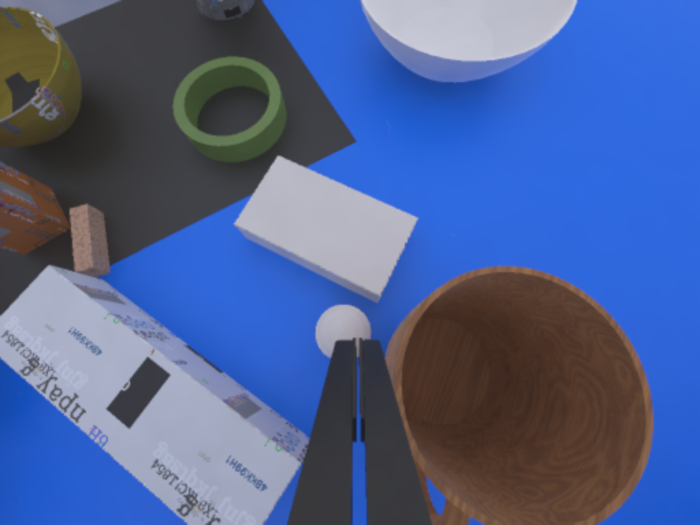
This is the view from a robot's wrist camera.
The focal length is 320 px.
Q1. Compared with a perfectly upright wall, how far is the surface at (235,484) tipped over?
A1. 90°

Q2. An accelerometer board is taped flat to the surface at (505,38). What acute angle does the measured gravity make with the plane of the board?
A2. 45°

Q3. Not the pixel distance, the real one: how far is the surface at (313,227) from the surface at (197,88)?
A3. 186 mm

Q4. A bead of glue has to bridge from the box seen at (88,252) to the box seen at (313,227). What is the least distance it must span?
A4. 116 mm

